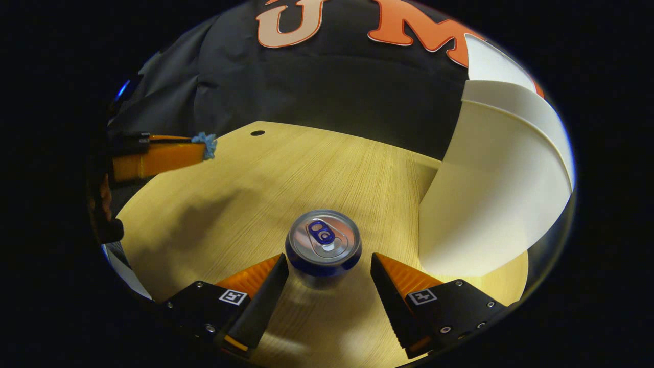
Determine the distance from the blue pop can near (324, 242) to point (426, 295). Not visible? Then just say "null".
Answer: I'd say 8.4 centimetres.
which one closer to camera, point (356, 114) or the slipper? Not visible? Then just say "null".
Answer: null
